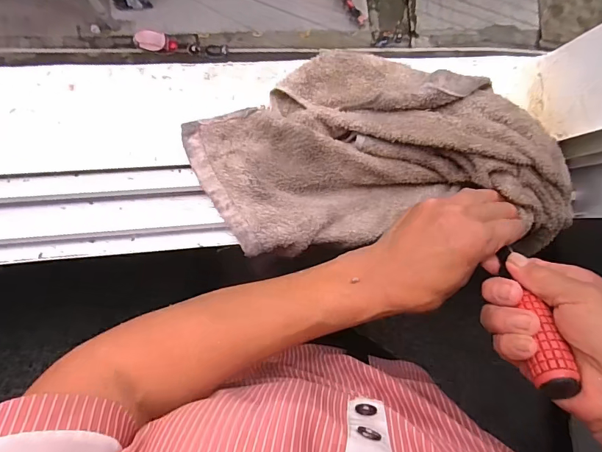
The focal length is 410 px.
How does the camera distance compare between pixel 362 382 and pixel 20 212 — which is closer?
pixel 362 382

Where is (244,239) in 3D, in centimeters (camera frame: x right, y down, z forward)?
(-4.6, 1.1, 34.3)

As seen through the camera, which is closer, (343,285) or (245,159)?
(343,285)

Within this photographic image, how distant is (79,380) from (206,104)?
0.811 ft

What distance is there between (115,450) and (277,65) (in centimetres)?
32.9

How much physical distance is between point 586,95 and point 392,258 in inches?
9.80

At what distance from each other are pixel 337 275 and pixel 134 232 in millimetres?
179

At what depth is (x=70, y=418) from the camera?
0.23 m

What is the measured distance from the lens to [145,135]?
37.5 centimetres

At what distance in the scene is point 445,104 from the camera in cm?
36.5

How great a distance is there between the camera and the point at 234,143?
0.38m

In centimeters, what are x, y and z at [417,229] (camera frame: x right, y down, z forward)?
(8.8, 0.2, 30.8)

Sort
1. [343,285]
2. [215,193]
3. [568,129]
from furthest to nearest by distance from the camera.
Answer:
1. [568,129]
2. [215,193]
3. [343,285]

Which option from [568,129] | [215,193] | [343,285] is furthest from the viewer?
[568,129]

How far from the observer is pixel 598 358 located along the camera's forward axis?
0.23m

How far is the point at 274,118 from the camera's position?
1.195ft

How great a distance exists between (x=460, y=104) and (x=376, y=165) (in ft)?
0.31

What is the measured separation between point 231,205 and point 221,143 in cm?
6.2

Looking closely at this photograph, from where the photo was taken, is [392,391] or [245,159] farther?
[245,159]

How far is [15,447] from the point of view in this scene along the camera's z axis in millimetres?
200

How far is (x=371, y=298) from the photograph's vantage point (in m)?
0.30

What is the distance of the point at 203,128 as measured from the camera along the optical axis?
375 mm

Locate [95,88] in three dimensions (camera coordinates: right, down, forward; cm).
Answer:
(-18.3, -12.2, 37.5)
